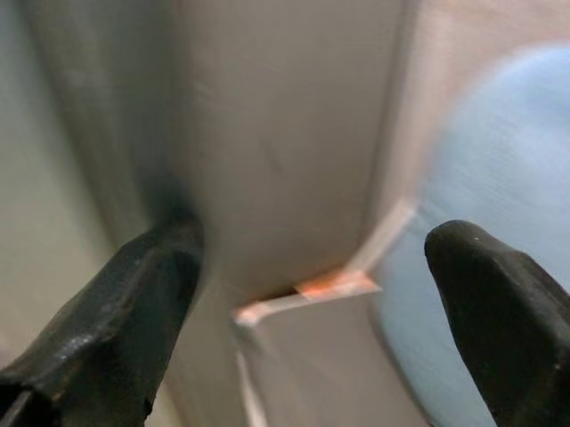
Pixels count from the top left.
Which has more distance from the camera: pixel 541,180 or pixel 493,293?
Answer:
pixel 541,180
How far away does pixel 437,211 sit from the point where this was shot? [inches] Just the number.
Answer:
18.7
Which of pixel 331,165 and pixel 515,193 is at the greater distance from the camera?
Answer:
pixel 331,165
Would pixel 328,216 be more than 20 inches from the camera in this shot?
Answer:
yes
